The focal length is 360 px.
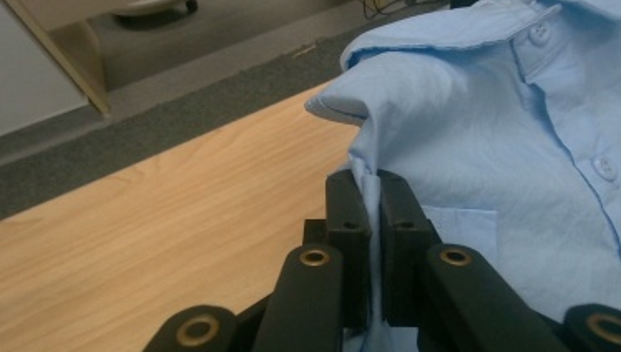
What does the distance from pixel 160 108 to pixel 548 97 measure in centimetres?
135.1

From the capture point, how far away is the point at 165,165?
1.004ft

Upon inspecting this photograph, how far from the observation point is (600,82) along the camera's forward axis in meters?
0.163

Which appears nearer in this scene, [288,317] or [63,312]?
[288,317]

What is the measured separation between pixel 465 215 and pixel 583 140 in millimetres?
82

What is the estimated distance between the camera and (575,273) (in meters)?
0.129

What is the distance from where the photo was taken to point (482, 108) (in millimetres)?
136

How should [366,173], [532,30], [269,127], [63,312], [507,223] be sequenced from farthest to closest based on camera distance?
[269,127] > [63,312] > [532,30] > [507,223] > [366,173]

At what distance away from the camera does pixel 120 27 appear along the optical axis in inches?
68.10

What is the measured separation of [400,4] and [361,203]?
1.628m

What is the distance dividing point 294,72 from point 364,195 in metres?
1.292

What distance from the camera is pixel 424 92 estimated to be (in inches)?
4.46

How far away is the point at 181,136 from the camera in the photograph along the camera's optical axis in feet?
3.964

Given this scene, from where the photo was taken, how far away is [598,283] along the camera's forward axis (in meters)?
0.131

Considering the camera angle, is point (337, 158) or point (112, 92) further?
point (112, 92)

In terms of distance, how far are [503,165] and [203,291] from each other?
189 mm

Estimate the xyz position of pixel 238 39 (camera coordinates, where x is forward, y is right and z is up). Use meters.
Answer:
(1.524, -0.300, 0.573)

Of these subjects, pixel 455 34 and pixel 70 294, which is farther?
pixel 70 294

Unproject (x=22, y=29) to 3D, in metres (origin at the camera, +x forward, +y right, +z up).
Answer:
(1.081, -0.835, 0.427)

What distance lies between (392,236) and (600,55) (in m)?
0.163

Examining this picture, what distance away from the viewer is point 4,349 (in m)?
0.229

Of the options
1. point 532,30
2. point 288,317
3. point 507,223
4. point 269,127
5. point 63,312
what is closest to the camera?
point 288,317

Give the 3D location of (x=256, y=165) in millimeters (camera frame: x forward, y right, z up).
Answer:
(290, -43, 9)
